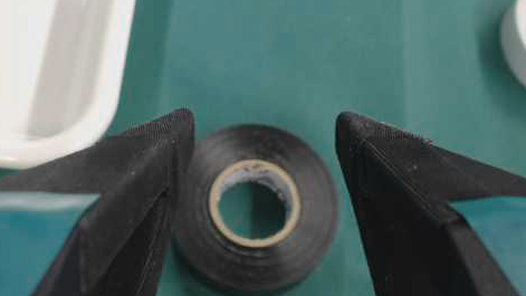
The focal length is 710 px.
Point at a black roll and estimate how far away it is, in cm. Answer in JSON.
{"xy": [246, 153], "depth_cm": 29.4}
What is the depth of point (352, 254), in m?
0.299
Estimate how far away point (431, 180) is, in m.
0.108
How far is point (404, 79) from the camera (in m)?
0.342
